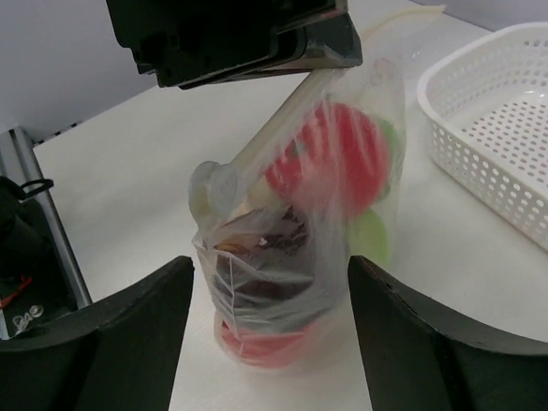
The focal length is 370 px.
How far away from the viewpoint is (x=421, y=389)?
0.076 meters

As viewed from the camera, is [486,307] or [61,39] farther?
[61,39]

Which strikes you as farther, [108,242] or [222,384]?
[108,242]

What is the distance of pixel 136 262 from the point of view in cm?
42.4

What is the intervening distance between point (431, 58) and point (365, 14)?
0.185 meters

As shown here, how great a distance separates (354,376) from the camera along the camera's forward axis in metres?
0.312

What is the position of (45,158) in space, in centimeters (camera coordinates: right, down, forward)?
(-35.7, -7.3, 57.4)

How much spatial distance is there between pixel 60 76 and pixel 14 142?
135mm

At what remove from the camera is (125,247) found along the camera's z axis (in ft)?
1.444

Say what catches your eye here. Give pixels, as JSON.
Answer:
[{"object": "zip-top bag", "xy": [297, 230]}]

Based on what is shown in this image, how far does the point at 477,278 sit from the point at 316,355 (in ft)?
0.563

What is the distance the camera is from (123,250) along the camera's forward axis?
438mm

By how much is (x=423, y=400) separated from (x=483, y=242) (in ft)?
1.131

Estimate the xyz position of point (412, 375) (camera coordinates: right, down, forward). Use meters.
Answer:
(0.031, 0.039, 0.081)

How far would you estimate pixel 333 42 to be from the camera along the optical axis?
0.150m

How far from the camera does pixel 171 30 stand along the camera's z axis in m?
0.113

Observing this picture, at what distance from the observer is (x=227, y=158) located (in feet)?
1.655

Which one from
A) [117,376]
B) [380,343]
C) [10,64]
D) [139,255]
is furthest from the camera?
[10,64]
